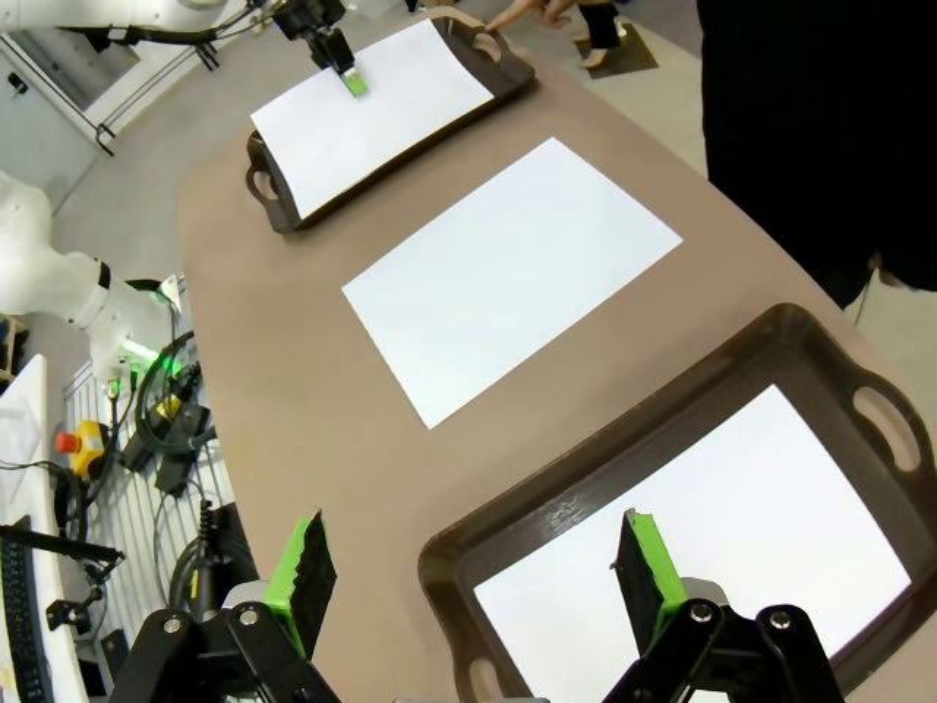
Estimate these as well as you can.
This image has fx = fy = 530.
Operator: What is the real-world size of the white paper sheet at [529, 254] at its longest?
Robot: 30.0 cm
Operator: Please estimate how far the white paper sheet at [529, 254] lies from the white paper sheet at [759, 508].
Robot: 32.1 cm
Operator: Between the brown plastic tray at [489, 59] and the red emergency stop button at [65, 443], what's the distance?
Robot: 93.7 cm
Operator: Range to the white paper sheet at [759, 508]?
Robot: 35.7 cm
